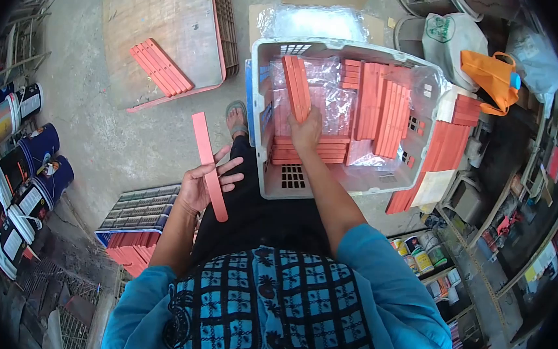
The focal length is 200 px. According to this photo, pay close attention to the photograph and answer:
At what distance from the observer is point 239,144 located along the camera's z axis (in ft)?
2.741

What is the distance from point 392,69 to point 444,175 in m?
0.640

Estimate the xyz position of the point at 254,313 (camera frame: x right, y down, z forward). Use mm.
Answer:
(-22, 125, 148)

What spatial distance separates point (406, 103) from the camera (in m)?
0.455

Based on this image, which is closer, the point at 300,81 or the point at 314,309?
the point at 314,309

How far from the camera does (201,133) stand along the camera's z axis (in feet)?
1.164

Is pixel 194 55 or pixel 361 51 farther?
pixel 194 55

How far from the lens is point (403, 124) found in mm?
497

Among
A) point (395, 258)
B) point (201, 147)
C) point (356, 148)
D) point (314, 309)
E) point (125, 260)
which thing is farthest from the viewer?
point (125, 260)

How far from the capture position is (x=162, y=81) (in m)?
0.470

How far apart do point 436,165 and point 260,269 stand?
0.838 m

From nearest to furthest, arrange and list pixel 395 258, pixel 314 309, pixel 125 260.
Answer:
pixel 314 309, pixel 395 258, pixel 125 260

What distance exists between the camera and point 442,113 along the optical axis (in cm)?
54.2

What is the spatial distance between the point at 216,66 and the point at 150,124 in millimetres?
618

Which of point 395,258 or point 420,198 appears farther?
point 420,198

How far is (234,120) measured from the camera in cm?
86.8

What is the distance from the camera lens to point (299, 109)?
0.450 m

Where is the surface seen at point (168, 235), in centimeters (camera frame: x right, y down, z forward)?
(-20.2, 11.2, 31.3)

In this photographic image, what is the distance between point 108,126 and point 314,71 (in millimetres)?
1119

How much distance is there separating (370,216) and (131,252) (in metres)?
1.530

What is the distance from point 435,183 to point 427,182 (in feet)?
0.309

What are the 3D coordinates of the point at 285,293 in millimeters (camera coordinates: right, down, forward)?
(8, 130, 192)

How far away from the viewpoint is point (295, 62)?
412 mm
